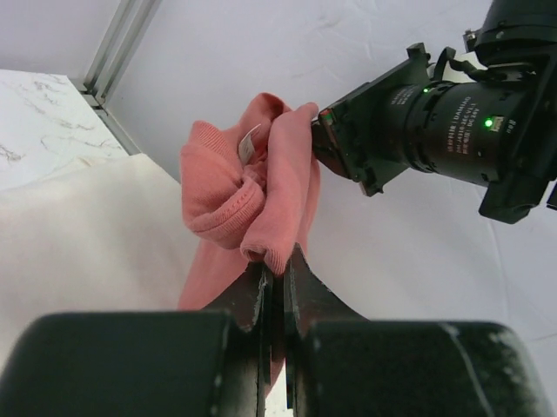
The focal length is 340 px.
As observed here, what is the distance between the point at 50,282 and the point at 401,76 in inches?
11.19

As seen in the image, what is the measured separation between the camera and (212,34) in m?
0.422

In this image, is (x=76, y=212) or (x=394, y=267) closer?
(x=76, y=212)

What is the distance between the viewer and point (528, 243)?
33.0cm

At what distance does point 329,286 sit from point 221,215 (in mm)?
334

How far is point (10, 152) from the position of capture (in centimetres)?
33.2

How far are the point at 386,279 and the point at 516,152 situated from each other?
27.3 centimetres

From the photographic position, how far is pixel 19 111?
1.210ft

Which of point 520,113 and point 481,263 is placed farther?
point 481,263

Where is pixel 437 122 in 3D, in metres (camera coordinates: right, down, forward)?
(0.086, -0.048, 0.188)

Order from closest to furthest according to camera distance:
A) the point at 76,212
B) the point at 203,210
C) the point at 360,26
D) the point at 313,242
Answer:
the point at 203,210 → the point at 76,212 → the point at 360,26 → the point at 313,242

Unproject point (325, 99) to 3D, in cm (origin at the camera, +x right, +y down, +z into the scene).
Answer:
(4.7, -12.4, 38.3)

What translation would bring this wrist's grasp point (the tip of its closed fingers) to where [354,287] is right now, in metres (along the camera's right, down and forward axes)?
(0.091, 0.079, 0.277)

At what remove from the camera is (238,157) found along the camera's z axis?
0.155 meters

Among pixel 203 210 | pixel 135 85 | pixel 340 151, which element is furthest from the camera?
pixel 135 85

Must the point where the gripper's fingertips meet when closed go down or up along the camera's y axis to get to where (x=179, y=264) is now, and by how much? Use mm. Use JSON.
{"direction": "down", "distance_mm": 33}

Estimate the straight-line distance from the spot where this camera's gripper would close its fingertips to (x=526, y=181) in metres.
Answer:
0.121

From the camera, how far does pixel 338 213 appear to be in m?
0.411

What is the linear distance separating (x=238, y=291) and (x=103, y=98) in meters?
0.534

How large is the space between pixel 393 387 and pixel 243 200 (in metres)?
0.109

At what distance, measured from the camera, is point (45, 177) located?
0.341m

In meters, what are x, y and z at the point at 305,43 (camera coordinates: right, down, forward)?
(0.024, -0.185, 0.375)

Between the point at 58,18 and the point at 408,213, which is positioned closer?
the point at 408,213

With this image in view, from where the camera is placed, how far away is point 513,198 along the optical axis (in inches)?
6.38

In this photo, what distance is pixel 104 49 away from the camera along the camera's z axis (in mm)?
472

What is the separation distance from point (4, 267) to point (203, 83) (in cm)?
31.4

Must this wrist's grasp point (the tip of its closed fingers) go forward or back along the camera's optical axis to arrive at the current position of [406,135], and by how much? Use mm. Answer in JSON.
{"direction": "forward", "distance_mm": 61}
